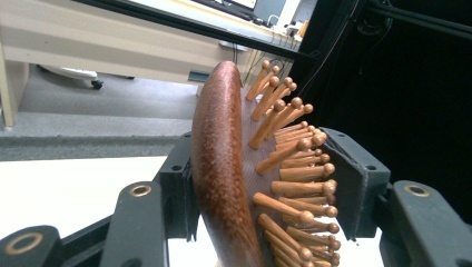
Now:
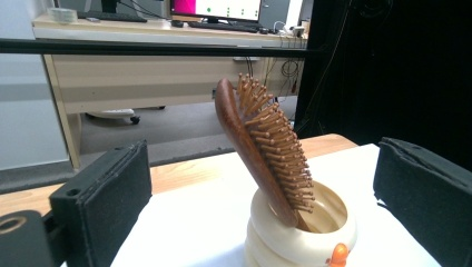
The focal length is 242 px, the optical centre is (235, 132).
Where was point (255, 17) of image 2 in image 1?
[251, 4]
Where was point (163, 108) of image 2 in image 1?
[131, 79]
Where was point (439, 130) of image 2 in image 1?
[404, 162]
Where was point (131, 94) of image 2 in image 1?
[95, 54]
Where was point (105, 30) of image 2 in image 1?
out of view
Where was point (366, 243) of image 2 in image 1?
out of view
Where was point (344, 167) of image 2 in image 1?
hidden
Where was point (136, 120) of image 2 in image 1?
[98, 85]
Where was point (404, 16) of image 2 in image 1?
[398, 42]
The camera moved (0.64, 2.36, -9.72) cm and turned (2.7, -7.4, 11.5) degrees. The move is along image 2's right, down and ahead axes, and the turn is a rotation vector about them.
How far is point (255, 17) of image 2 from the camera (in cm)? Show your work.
Same point in image 1: (251, 4)
Lens distortion: small
With the camera's turn undone = (251, 4) rotated by (-2.7, 7.4, -11.5) degrees = (257, 13)
Disparity in y = 13 − 17 = -4 px, too small to triangulate
Depth ≈ 168.8 cm
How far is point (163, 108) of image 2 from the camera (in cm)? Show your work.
Same point in image 1: (131, 79)
Lens distortion: small
With the camera's turn undone = (131, 79) rotated by (-2.7, 7.4, -11.5) degrees = (160, 110)
Disparity in x = 160 − 163 = -3 px, too small to triangulate
Depth ≈ 211.6 cm
